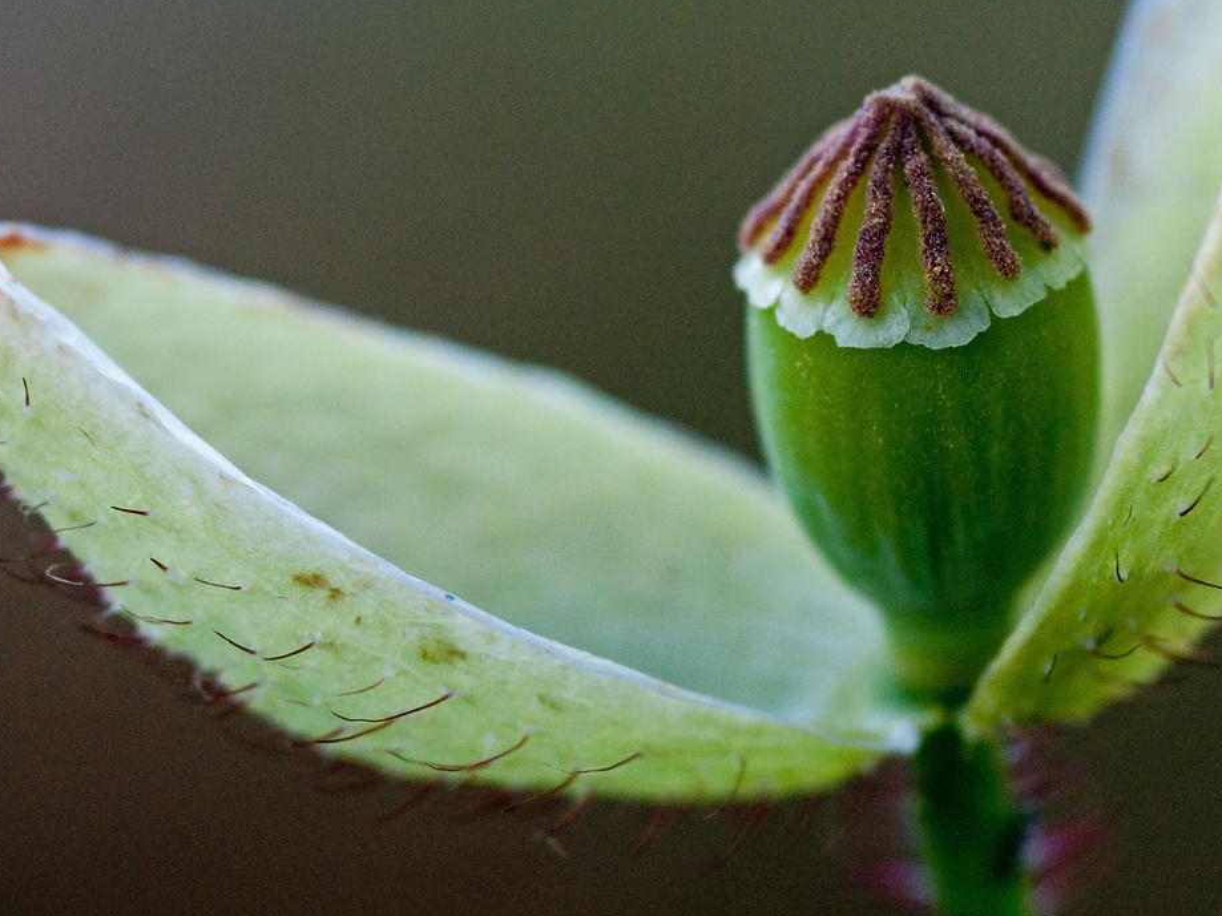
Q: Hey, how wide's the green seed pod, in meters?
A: 0.006 m
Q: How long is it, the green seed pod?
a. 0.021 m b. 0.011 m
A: b
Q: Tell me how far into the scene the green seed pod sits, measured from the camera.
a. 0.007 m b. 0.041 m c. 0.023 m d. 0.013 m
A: b
